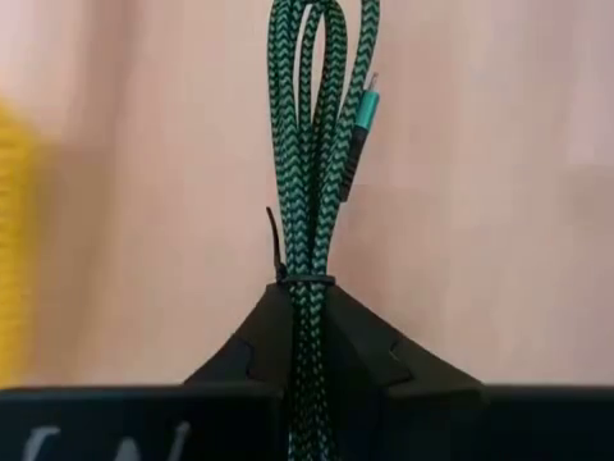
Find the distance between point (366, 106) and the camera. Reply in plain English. The photo places point (366, 106) at a depth of 10.7 centimeters.
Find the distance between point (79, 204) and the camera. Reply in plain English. The photo places point (79, 204) at a depth of 19.0 centimeters.
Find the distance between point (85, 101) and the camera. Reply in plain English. The photo places point (85, 101) at a depth of 19.4 centimeters.
